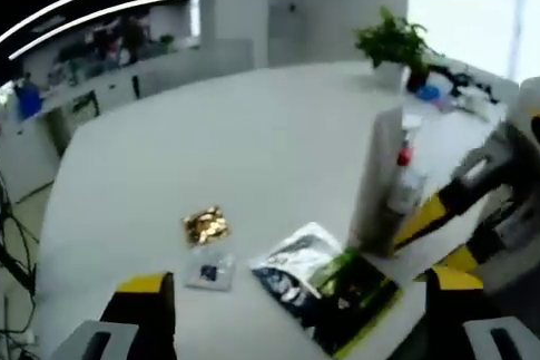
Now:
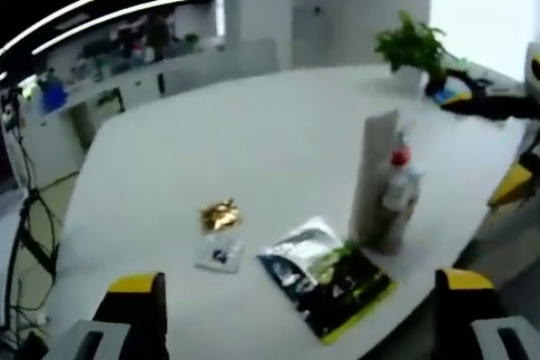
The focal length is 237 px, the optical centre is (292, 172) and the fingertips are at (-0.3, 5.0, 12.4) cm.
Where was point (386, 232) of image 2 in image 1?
[390, 235]
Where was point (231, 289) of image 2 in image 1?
[225, 308]
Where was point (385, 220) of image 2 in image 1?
[389, 222]
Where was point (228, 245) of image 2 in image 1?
[217, 259]
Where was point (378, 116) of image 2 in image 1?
[385, 113]
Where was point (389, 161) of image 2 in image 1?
[394, 161]
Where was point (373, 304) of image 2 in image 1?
[381, 314]
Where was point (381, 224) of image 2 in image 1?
[384, 227]
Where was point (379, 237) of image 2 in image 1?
[381, 241]
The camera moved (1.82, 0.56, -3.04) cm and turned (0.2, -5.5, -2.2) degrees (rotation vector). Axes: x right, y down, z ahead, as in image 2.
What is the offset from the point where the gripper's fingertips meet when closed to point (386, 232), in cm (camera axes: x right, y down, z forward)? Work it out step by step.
Match in image 1: (390, 235)
Lens distortion: small
Without the rotation = (390, 235) rotated by (-0.2, 5.5, 2.2) degrees = (415, 243)
Disparity in x = 415 - 386 = 29 px
Pixels from centre = 415 - 292 = 123 px
Depth = (focal length * move right - pixels from centre * move ahead) / disparity = (237 * 1.82 - 123 * (-3.04)) / 29 = (431.34 - (-373.92)) / 29 = 805.26 / 29 = 27.8 cm
Right of the camera: about 11.9 cm
Down from the camera: about 7.5 cm
From the fingertips = (right, down, depth) - fingertips = (11.9, 7.5, 27.8) - (-0.3, 5.0, 12.4) = (12.2, 2.5, 15.4) cm
Would the fingertips close on that exact spot? no
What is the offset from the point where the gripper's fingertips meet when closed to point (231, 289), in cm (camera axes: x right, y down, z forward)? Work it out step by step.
Match in image 1: (225, 308)
Lens distortion: too large to triangulate
Estimated depth: about 26.0 cm
Right of the camera: about -7.6 cm
Down from the camera: about 14.3 cm
From the fingertips = (right, down, depth) - fingertips = (-7.6, 14.3, 26.0) - (-0.3, 5.0, 12.4) = (-7.3, 9.3, 13.6) cm
Would the fingertips close on that exact spot? no
